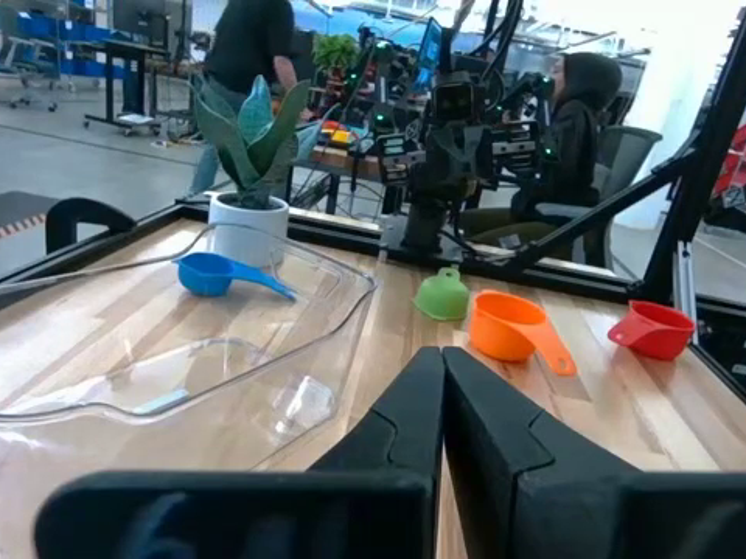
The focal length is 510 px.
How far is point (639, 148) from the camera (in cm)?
207.1
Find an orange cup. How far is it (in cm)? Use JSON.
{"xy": [512, 331], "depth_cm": 51.3}
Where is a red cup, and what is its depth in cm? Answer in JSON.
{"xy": [653, 331], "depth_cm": 58.5}
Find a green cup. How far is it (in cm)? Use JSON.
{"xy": [443, 294], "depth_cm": 60.5}
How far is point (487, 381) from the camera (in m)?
0.087
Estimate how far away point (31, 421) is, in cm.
32.9
